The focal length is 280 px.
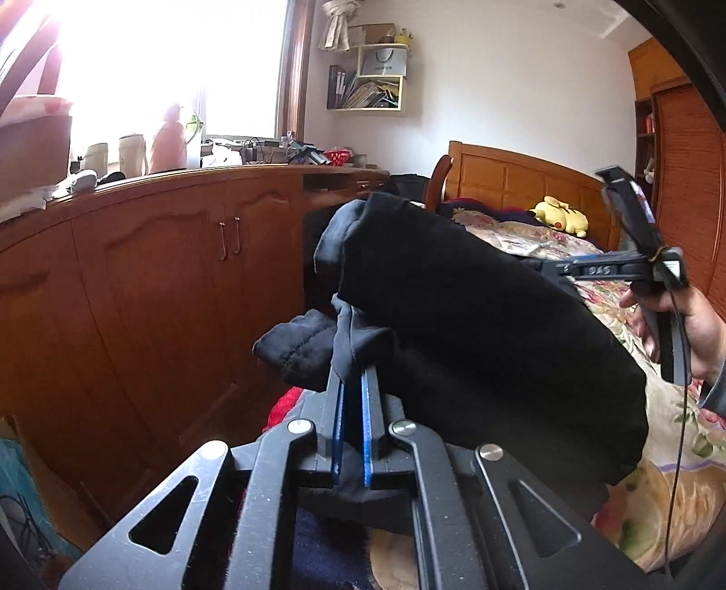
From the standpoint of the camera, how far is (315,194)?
1.067 metres

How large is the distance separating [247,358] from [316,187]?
777 millimetres

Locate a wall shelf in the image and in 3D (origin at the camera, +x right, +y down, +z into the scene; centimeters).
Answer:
(377,77), at (15.2, -159.7, 149.1)

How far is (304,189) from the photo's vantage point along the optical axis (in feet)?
3.243

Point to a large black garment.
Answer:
(477, 327)

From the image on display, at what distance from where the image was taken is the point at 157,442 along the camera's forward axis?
466 millimetres

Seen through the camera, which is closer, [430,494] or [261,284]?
[430,494]

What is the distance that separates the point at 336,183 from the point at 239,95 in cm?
75.9

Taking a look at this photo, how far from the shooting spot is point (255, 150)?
1.074m

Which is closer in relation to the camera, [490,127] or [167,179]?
[167,179]

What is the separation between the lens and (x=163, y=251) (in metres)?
0.450

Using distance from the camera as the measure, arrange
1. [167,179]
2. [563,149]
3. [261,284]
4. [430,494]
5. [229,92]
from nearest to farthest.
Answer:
[430,494] < [167,179] < [261,284] < [229,92] < [563,149]

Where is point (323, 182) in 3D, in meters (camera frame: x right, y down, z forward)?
(-0.147, -0.555, 1.181)

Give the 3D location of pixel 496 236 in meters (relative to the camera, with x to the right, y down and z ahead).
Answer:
(0.658, -0.320, 1.165)

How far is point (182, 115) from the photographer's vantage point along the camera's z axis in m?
0.572

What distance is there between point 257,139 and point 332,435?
154.6 cm

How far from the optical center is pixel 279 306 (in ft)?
2.989

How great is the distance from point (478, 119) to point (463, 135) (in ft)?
0.594

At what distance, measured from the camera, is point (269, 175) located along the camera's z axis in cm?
71.7
